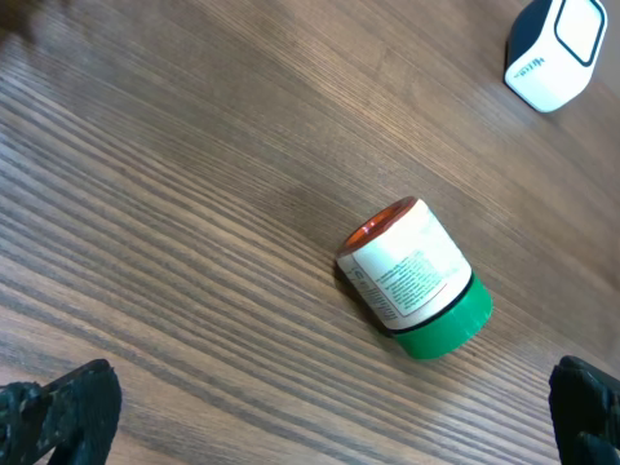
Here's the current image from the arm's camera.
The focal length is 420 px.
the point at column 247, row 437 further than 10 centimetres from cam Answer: yes
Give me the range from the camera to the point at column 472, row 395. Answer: 30.4 centimetres
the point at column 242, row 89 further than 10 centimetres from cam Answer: yes
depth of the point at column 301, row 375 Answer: 24.6 centimetres
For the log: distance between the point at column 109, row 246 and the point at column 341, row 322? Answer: 14.2 centimetres
